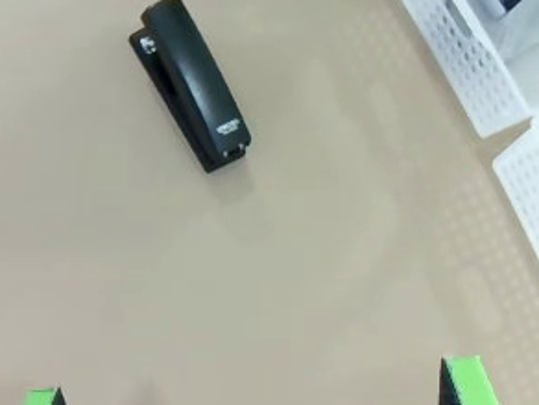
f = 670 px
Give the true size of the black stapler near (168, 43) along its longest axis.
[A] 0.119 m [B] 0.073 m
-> [A]
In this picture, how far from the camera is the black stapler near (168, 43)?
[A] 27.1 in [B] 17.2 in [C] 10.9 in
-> [B]
